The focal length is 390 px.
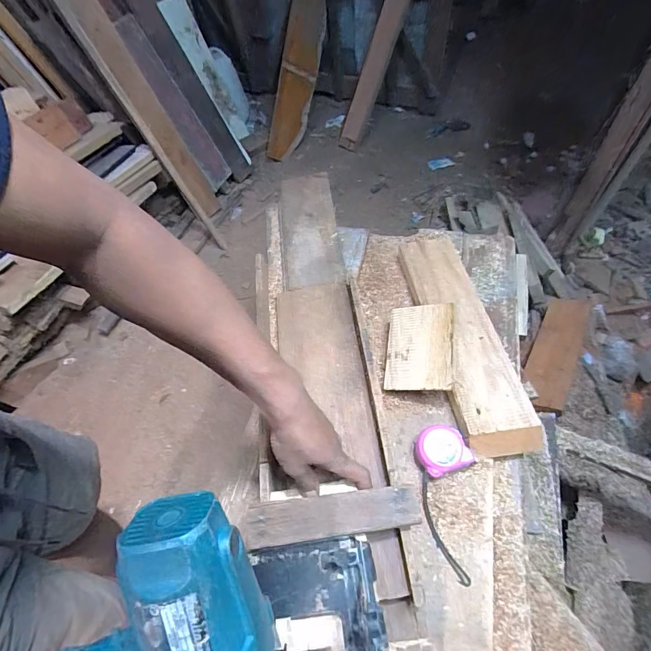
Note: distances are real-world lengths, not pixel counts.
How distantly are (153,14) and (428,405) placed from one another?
1784 millimetres

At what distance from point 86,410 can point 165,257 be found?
1277 millimetres

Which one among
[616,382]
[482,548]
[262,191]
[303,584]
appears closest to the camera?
[303,584]

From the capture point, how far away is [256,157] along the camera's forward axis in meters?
2.152

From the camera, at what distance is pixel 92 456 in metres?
0.719

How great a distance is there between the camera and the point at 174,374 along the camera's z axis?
138.7 centimetres

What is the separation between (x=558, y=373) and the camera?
39.56 inches

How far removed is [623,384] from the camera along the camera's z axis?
120.5cm

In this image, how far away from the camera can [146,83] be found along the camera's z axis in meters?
1.511

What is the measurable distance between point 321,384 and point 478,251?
0.494 meters

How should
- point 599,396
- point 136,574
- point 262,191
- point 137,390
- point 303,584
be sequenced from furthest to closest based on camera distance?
point 262,191 → point 137,390 → point 599,396 → point 303,584 → point 136,574

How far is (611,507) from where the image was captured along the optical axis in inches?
34.42

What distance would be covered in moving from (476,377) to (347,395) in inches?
8.40

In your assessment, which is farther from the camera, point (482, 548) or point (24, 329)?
point (24, 329)

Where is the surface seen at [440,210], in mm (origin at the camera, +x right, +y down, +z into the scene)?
(507, -507, 1703)

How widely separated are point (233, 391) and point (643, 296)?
1.533 meters

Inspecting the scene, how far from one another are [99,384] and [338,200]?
130.5cm

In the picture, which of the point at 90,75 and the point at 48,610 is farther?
the point at 90,75

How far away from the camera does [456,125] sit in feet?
7.321

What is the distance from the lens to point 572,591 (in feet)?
2.510

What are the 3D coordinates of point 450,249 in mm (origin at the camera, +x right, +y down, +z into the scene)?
(242, -148, 749)

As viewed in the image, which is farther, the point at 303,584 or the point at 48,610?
the point at 48,610

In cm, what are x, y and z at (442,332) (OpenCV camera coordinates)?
(18.7, 1.1, 61.7)
